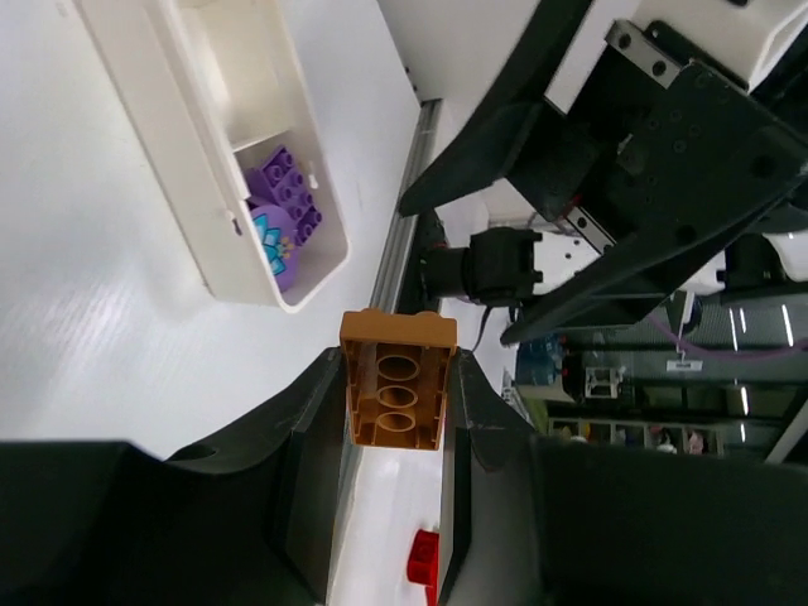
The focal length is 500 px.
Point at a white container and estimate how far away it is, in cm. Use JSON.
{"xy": [192, 82], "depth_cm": 24.6}
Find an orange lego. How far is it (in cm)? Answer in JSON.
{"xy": [397, 354], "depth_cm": 13.9}
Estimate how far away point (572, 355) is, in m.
4.542
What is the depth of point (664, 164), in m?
0.205
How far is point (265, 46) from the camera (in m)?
0.317
